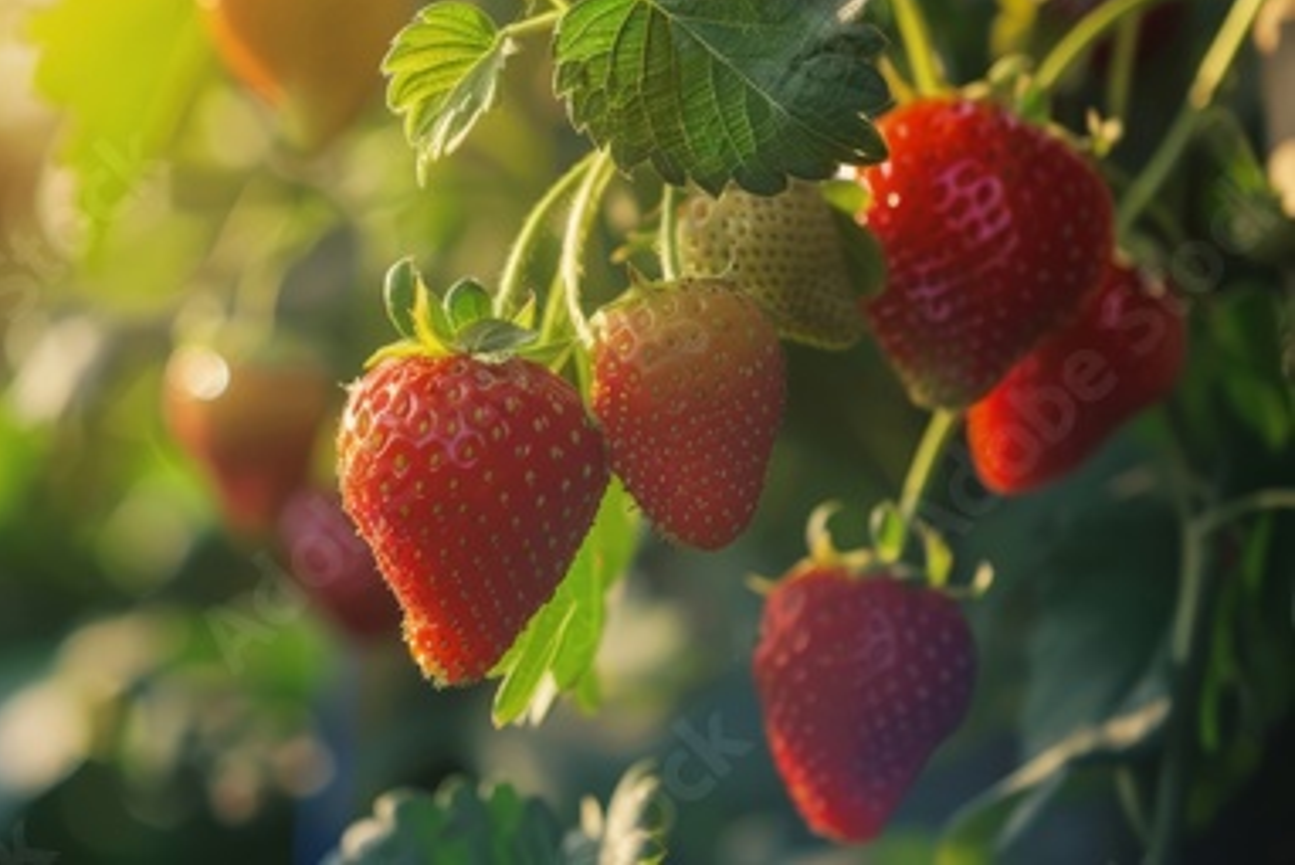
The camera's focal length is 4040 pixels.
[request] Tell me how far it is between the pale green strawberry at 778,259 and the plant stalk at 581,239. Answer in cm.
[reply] roughly 3.1 centimetres
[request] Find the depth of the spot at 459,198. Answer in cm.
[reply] roughly 77.9 centimetres
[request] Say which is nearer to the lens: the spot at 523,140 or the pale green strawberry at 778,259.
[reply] the pale green strawberry at 778,259
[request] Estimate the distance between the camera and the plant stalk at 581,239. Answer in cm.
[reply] roughly 45.2 centimetres
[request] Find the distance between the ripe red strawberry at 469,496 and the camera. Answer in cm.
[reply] roughly 46.3 centimetres
